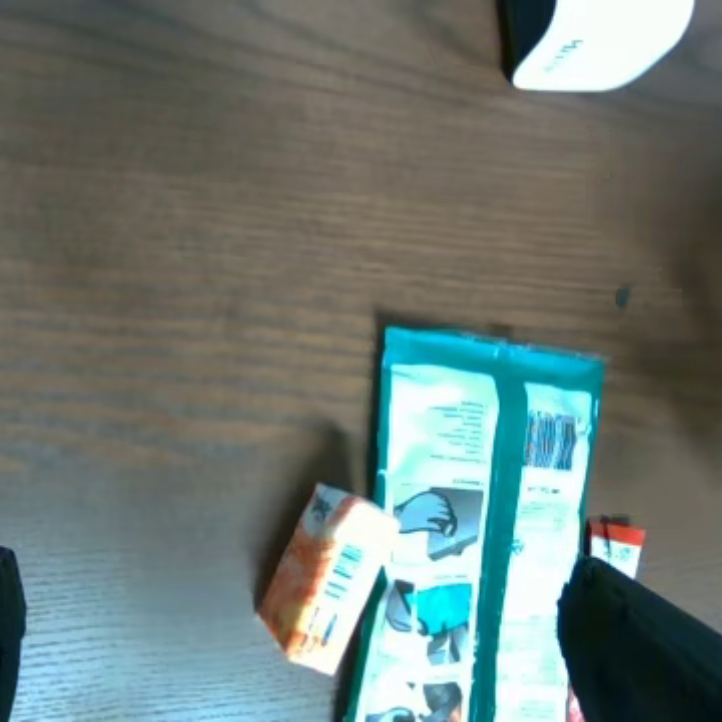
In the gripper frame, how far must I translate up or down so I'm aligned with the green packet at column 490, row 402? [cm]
It's 9.8 cm down in the gripper's frame.
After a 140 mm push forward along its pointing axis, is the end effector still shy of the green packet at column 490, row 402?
Yes
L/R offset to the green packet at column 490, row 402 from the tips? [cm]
Around 9.9 cm right.
